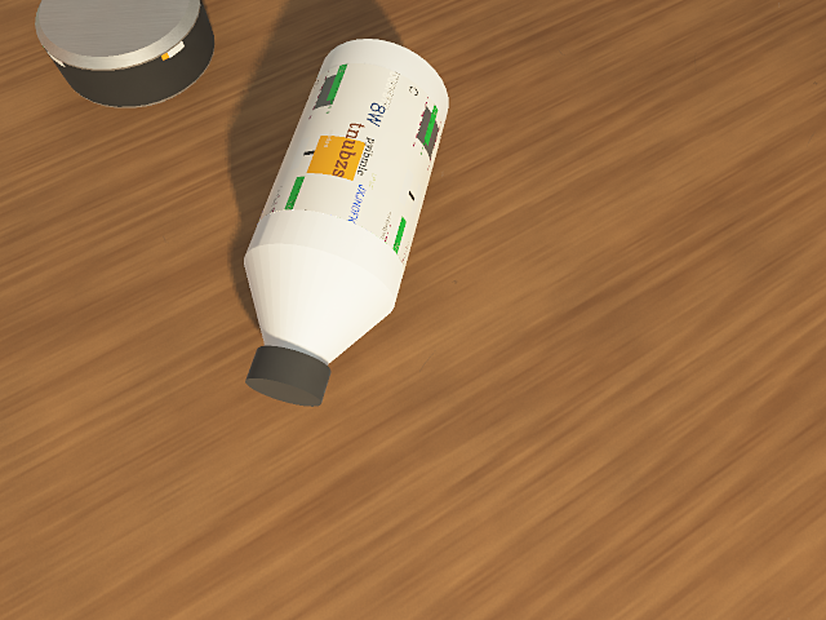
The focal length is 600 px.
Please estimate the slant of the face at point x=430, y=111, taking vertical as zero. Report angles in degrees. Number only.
31
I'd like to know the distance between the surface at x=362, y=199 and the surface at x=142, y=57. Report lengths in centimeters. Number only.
16
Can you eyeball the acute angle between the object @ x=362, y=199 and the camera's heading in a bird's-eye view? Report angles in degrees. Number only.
13
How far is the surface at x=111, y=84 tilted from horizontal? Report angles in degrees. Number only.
90
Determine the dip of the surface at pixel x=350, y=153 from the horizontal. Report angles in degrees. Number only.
6
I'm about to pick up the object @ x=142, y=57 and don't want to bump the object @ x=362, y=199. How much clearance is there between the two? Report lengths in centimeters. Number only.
8
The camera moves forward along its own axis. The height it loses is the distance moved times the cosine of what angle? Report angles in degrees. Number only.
24
